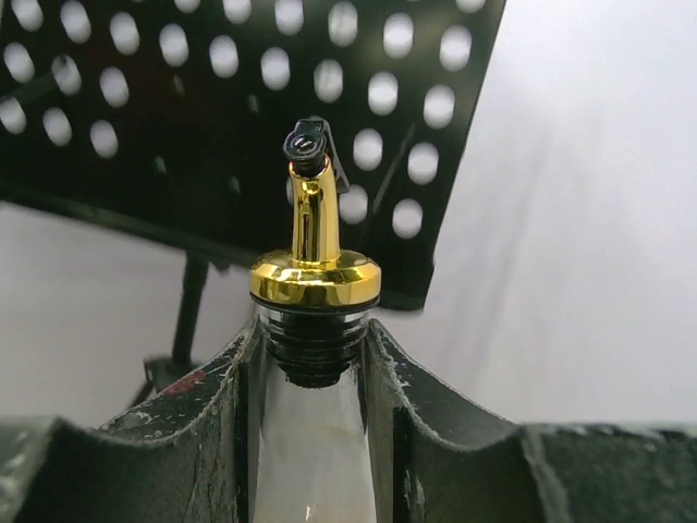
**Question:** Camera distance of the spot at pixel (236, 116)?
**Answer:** approximately 0.369 metres

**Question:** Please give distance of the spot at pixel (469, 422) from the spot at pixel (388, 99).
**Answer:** approximately 0.317 metres

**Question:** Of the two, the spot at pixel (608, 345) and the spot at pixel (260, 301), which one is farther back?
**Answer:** the spot at pixel (608, 345)

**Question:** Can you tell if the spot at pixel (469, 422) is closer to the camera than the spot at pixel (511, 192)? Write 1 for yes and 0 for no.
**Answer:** 1

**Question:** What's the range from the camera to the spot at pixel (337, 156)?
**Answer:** approximately 0.371 metres

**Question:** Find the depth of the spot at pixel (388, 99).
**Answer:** approximately 0.355 metres

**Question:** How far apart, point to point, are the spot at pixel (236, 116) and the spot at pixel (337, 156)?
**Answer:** approximately 0.085 metres

